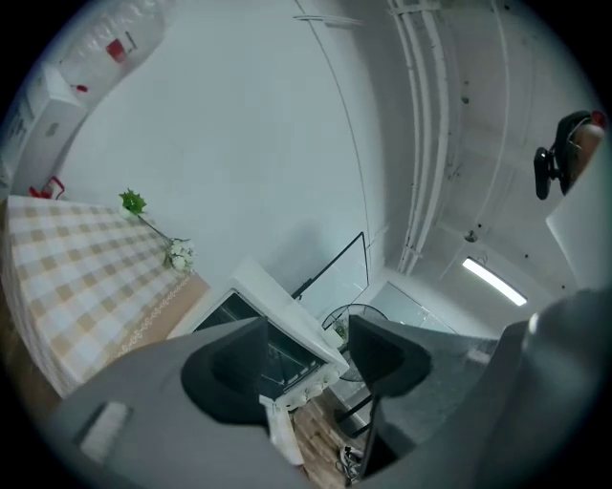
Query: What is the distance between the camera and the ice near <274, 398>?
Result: Ice not found.
